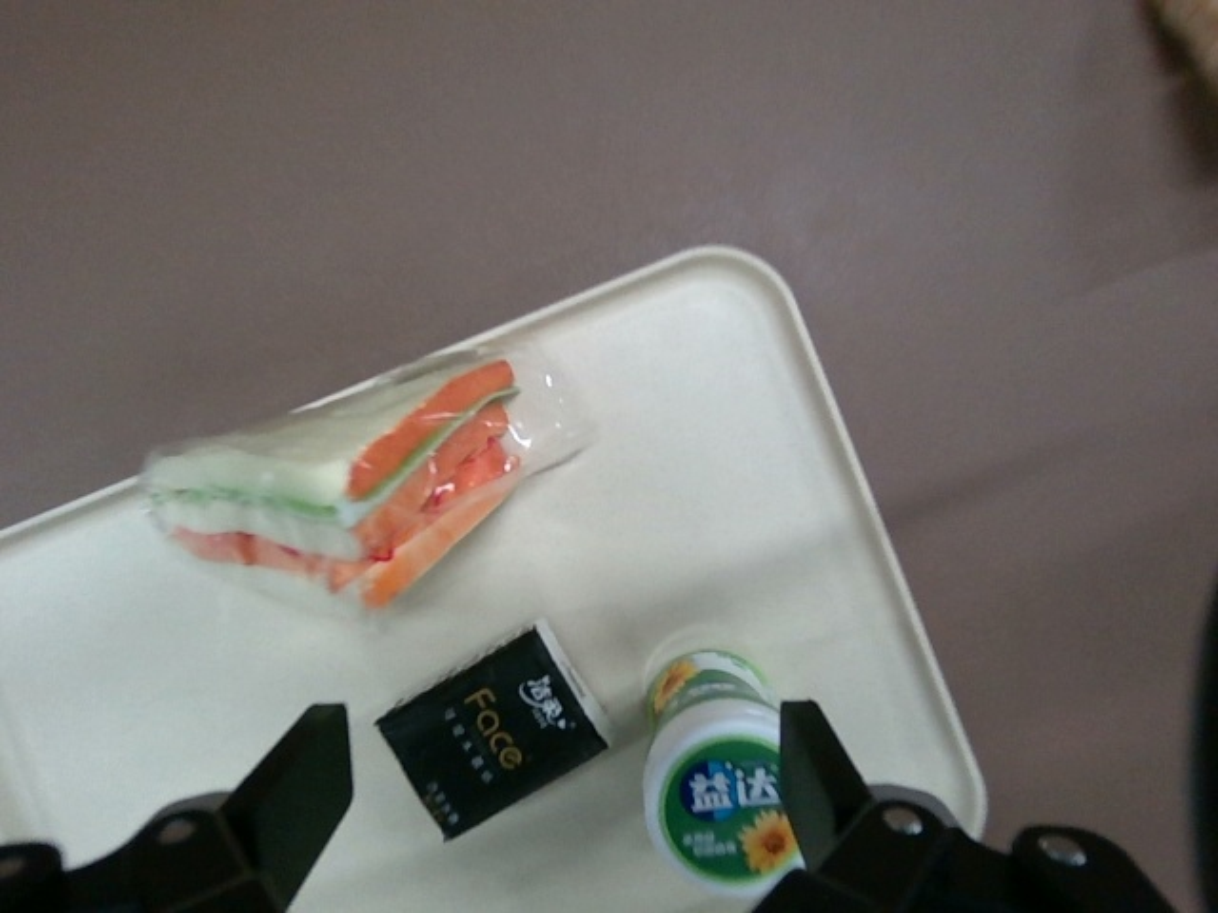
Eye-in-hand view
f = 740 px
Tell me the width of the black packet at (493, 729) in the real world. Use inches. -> Roughly 2.9 in.
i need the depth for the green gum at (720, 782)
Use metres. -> Its depth is about 0.214 m.
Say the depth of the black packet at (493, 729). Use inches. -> The camera is 10.7 in from the black packet at (493, 729).
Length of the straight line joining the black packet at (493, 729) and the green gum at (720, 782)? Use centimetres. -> Roughly 9.5 cm.
